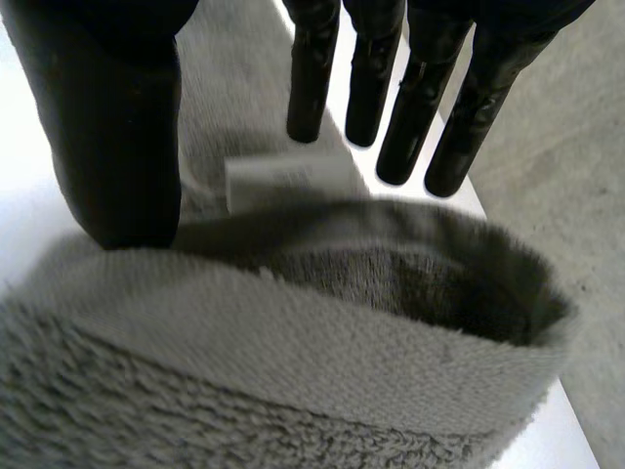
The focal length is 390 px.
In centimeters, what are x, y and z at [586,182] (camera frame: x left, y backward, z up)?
(-38.7, -53.2, 6.9)

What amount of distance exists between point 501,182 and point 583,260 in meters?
0.16

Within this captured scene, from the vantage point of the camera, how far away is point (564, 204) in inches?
21.60

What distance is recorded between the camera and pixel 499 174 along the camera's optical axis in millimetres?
614

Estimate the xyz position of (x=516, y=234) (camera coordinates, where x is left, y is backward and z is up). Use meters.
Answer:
(-0.319, -0.590, -0.006)

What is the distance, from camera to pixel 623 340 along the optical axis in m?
0.49

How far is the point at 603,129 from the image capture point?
1.722 feet

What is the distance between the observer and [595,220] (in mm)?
522

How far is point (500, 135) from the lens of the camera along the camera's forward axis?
24.32 inches

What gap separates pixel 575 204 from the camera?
1.769 ft

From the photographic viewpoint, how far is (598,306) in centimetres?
51.2

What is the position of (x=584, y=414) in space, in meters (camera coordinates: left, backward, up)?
(-0.370, -0.512, -0.246)

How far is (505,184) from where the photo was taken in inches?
23.90

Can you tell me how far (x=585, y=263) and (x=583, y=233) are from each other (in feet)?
0.14
